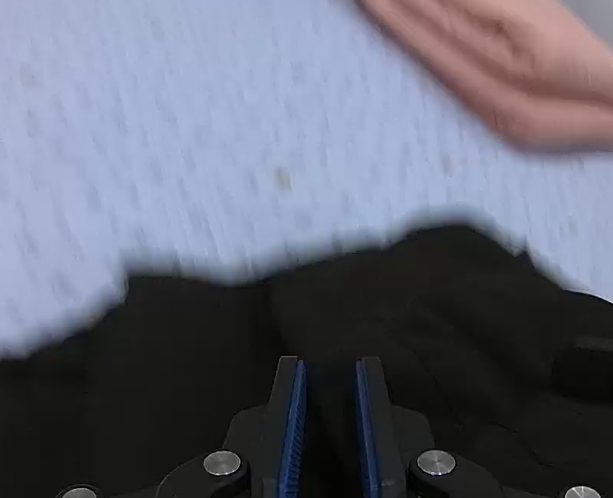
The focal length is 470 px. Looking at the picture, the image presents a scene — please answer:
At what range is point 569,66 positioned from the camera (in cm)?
56.7

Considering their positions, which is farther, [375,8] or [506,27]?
[375,8]

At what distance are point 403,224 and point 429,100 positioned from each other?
0.30m

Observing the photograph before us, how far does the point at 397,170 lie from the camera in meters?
0.50

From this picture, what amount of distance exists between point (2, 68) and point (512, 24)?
67.1 cm

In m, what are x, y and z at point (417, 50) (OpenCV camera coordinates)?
(0.183, -0.333, 0.726)

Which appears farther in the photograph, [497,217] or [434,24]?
[434,24]

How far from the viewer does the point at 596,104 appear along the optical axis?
66.0 cm

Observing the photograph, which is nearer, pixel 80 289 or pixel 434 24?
pixel 80 289

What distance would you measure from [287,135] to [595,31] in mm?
1716

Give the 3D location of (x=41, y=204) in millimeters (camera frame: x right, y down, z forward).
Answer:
(-211, -35, 333)

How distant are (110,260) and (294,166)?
20.6cm

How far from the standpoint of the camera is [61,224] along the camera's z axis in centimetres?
32.9

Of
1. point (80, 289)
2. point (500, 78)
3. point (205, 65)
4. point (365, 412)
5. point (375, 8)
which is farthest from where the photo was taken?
point (375, 8)

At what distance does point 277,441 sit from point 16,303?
26.4cm

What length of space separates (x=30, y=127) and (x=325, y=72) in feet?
1.27

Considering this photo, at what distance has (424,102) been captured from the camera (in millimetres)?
647

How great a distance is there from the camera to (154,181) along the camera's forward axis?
0.39 m

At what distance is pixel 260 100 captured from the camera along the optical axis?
514mm

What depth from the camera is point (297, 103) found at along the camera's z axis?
535mm

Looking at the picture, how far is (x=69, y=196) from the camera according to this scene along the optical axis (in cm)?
34.7

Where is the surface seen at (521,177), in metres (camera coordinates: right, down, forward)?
(0.295, -0.098, 0.596)

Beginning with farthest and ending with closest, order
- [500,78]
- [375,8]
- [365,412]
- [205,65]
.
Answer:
[375,8], [500,78], [205,65], [365,412]
